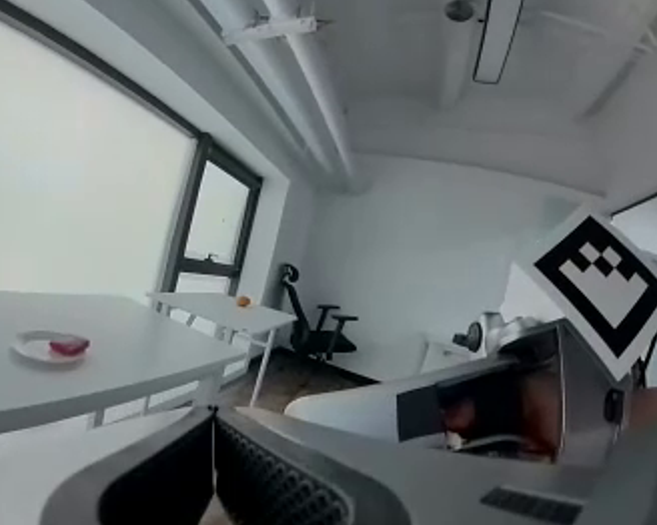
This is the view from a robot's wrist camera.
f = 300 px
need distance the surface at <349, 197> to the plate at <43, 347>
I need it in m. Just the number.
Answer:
3.52
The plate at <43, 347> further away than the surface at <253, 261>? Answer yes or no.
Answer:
no
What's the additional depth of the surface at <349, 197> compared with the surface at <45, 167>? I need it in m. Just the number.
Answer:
2.87
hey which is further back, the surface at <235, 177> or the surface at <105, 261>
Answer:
surface at <235, 177>
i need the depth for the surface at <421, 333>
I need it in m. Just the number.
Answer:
3.48
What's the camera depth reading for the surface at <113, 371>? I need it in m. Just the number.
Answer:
0.43
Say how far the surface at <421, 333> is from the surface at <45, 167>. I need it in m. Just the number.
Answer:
3.61
